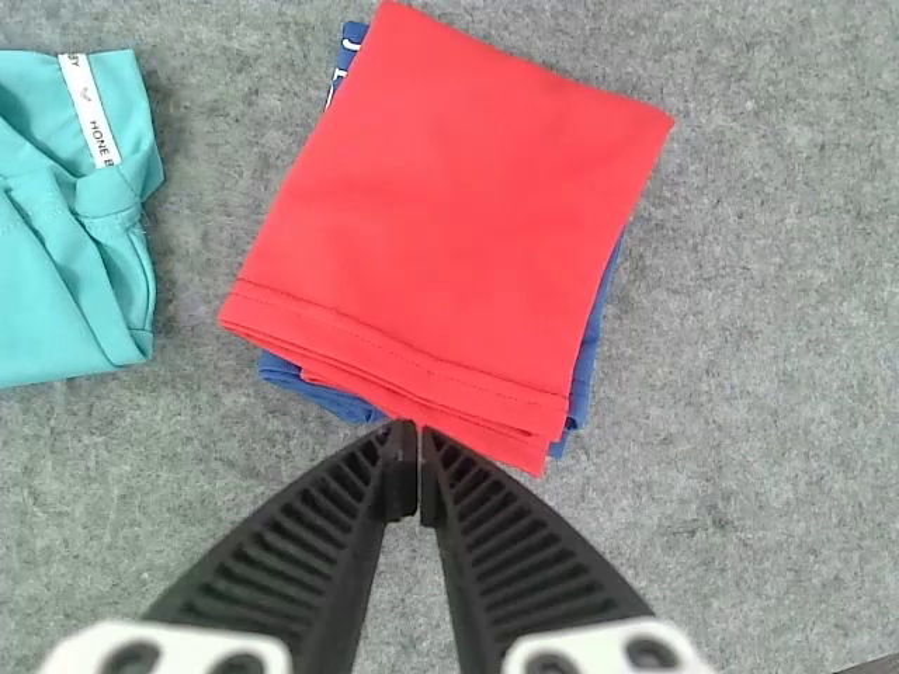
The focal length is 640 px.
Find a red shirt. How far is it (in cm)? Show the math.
Location: (451, 239)
Opposite edges: (383, 413), (527, 62)
Size in pixels = √((527 − 383)² + (413 − 62)²) = 379 px
Physical size ≈ 15.9 cm
Distance = focal length × physical size / size in pixels = 640 × 15.9 / 379 = 26.8 cm
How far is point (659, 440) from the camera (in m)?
0.327
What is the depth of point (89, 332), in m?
0.256
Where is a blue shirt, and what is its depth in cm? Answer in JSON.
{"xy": [318, 391], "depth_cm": 26.3}
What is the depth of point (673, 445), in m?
0.329
